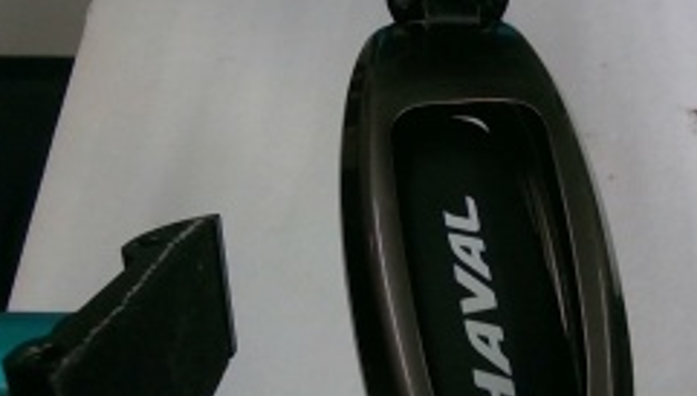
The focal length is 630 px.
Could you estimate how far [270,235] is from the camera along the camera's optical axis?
0.773 ft

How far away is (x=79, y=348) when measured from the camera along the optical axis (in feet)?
0.212

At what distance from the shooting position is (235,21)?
281mm

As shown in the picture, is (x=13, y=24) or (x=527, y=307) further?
(x=13, y=24)

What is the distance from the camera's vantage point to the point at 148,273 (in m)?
0.078

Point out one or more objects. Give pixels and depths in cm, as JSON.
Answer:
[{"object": "fob", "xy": [478, 293], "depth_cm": 9.4}]

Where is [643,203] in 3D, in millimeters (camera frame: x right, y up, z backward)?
(115, -2, -232)

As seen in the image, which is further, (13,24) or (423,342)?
(13,24)

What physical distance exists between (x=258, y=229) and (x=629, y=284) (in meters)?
0.137

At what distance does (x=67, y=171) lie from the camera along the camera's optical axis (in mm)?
252

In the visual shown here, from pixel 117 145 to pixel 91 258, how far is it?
0.153ft

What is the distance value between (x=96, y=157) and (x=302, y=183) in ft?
0.259

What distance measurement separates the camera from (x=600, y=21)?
27.3 centimetres

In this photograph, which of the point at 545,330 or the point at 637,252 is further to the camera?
the point at 637,252

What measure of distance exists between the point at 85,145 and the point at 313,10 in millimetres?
109

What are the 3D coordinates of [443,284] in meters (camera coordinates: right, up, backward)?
(0.015, -0.013, -0.095)

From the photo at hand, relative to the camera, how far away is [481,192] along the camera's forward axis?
0.100 meters

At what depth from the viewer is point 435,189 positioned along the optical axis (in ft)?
0.329
